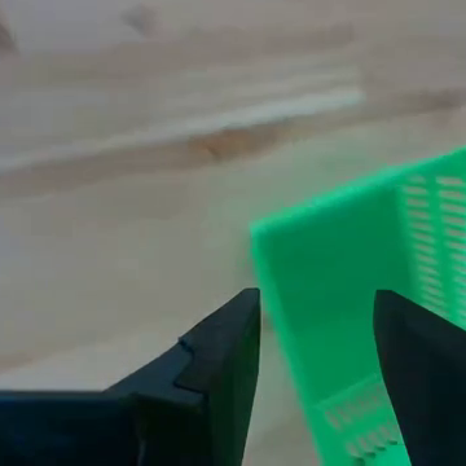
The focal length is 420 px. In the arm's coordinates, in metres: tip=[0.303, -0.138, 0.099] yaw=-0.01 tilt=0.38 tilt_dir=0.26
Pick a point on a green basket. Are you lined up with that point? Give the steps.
Green basket: at (394, 234)
Spot straight below the gripper: (224, 221)
Offset right in the picture ≈ 0.101 m
Offset up in the picture ≈ -0.016 m
Picture right, in the arm's axes = (cos(yaw), sin(yaw)) = (cos(-0.01), sin(-0.01)) = (1.000, -0.010)
Picture up, in the arm's axes = (-sin(yaw), cos(yaw)) = (0.010, 1.000)
Move = offset right × picture right + offset up × picture up = 0.101 × (1.000, -0.010) + (-0.016) × (0.010, 1.000) = (0.101, -0.017) m
Goal = tip + move = (0.303, -0.138) + (0.101, -0.017) = (0.404, -0.155) m
Distance to move = √(0.101² + (-0.017)²) = 0.102 m
Lined up (within 0.02 m)? 0.102 ≥ 0.02, so no
